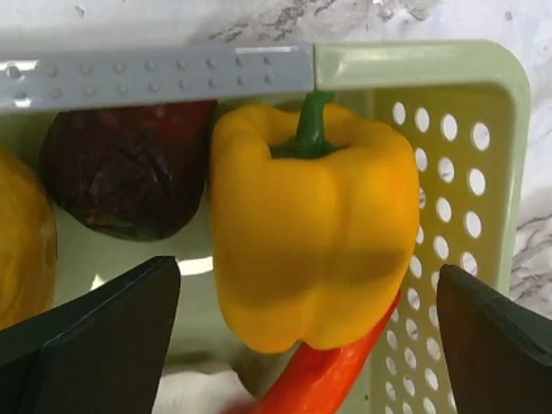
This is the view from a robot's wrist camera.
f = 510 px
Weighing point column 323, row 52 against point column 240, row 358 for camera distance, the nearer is point column 323, row 52.
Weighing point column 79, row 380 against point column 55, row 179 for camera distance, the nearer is point column 79, row 380.
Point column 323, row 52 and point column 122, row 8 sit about 3.7 inches from each other.
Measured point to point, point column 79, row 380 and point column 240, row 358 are 5.7 inches apart.
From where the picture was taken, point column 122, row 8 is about 7.1 inches away.
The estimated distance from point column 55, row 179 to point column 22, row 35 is 2.1 inches.
